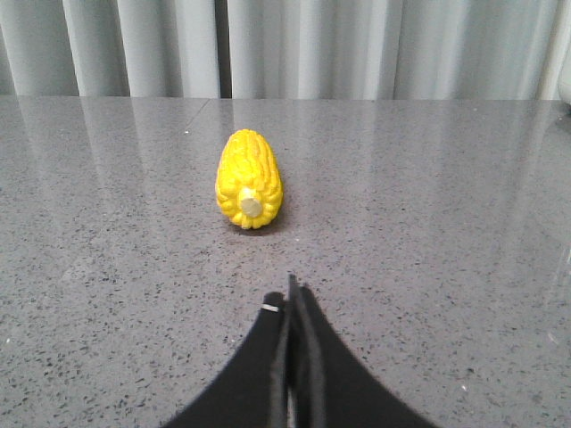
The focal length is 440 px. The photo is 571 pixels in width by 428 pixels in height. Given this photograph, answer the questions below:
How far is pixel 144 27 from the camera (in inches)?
27.88

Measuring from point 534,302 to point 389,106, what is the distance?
48.9 cm

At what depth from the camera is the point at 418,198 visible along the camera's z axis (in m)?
0.384

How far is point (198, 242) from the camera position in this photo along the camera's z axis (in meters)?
0.314

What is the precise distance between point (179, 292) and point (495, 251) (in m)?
0.213

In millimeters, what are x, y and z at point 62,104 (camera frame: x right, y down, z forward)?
(-342, -153, 687)

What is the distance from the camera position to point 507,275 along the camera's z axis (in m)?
0.279

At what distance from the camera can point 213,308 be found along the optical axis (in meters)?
0.249

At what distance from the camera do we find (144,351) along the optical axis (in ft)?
0.719

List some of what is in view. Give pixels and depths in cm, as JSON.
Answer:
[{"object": "corn", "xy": [248, 178], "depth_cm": 31.0}]

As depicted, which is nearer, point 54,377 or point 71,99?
point 54,377

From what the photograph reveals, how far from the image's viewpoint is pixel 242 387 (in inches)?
2.82

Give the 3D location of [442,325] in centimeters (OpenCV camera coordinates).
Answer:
(8.6, 6.5, 23.7)

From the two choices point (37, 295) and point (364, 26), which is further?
point (364, 26)

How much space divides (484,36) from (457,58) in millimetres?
59

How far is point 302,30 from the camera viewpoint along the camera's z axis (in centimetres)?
67.2

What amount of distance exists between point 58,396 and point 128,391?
3.0 cm

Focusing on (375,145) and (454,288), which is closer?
(454,288)
